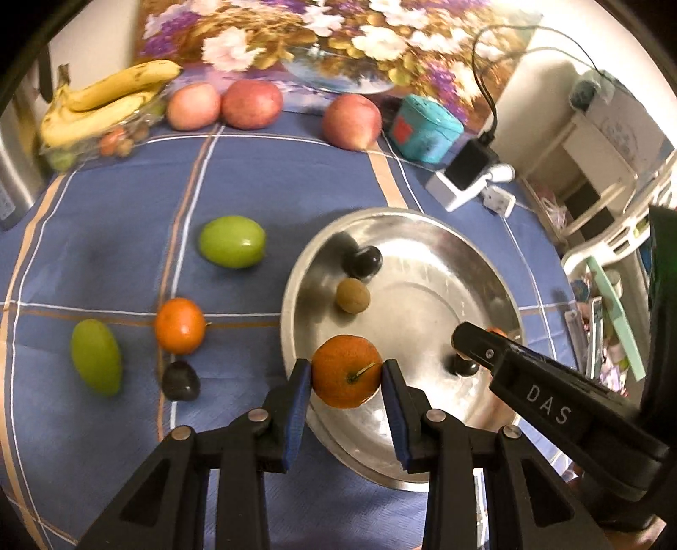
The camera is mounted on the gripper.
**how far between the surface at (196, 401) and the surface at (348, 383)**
10.7 centimeters

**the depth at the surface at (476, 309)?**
24.3 centimeters

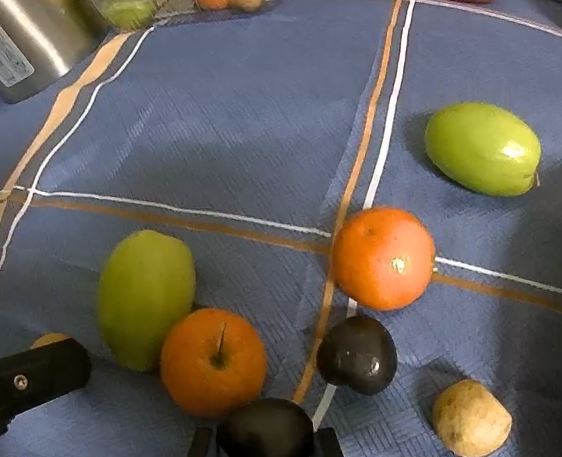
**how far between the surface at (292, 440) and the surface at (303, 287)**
6.4 centimeters

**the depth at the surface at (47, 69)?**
29.9 centimeters

